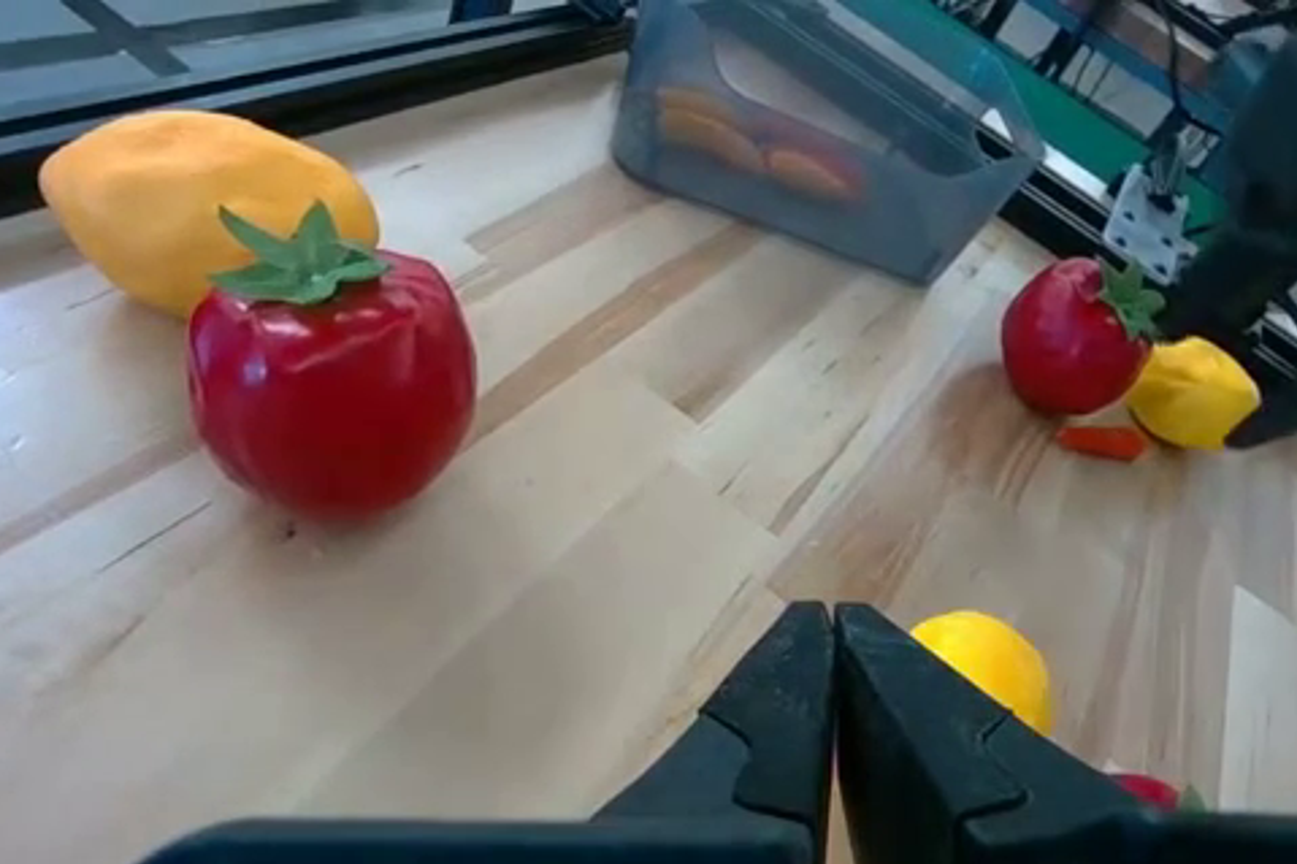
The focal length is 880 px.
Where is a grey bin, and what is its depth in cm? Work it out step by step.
Pixel: (792, 120)
Edge pixels: (625, 89), (1027, 174)
Apparent size = √((1027 − 625)² + (174 − 89)²) = 411 px
Actual size ≈ 18.5 cm
Distance from the camera = focal length × actual size ÷ apparent size = 880 × 18.5 ÷ 411 = 39.6 cm
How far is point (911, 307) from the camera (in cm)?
43.0
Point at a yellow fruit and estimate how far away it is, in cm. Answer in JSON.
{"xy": [142, 177], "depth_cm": 21.4}
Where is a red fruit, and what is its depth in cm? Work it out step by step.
Pixel: (328, 339)
Edge pixels: (285, 506), (370, 249)
Apparent size = √((370 − 285)² + (506 − 249)²) = 271 px
Actual size ≈ 6.3 cm
Distance from the camera = focal length × actual size ÷ apparent size = 880 × 6.3 ÷ 271 = 20.5 cm
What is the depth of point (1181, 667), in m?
0.337
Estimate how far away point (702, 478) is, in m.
0.297
